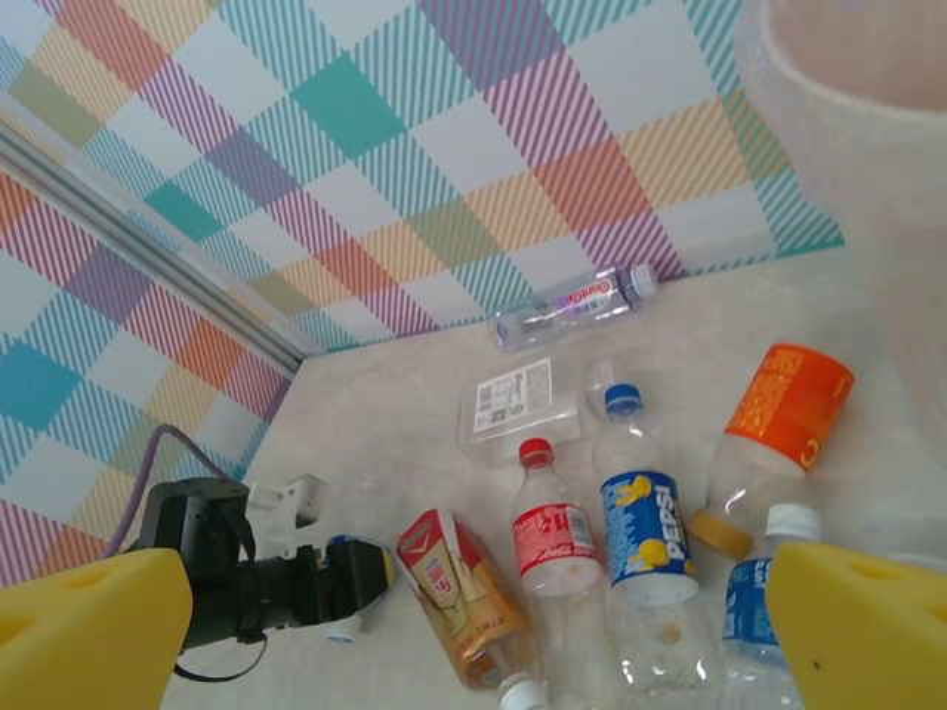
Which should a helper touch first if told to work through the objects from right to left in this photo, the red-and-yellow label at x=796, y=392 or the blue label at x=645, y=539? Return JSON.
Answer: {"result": "the red-and-yellow label"}
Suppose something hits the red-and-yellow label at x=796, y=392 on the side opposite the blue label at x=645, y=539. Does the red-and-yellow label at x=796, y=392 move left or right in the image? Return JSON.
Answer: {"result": "left"}
